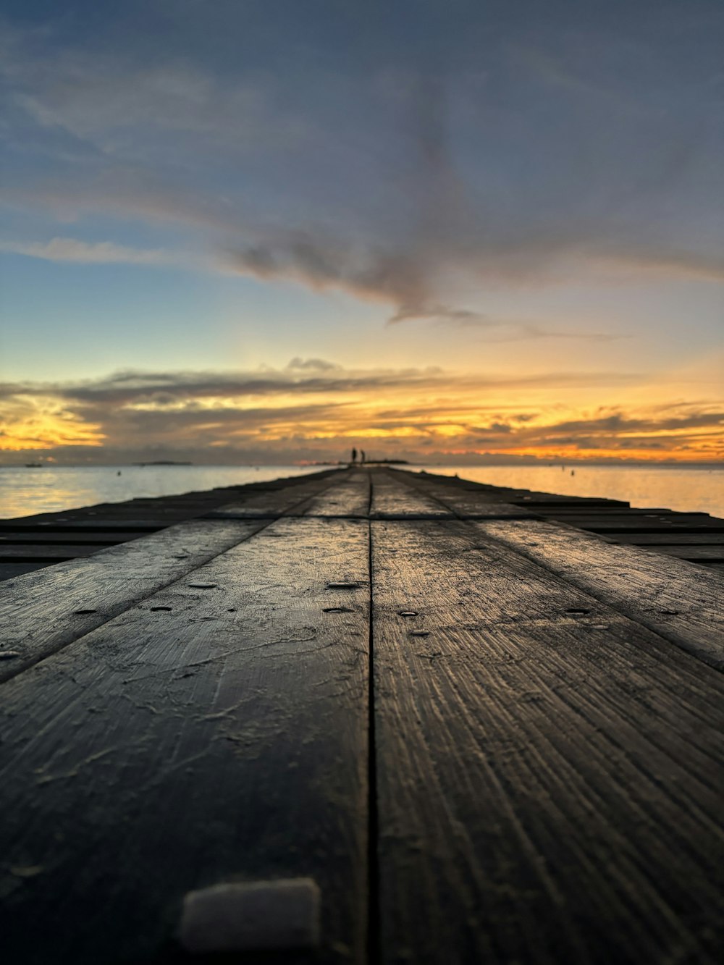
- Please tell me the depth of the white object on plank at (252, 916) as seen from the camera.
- It's roughly 14.8cm from the lens.
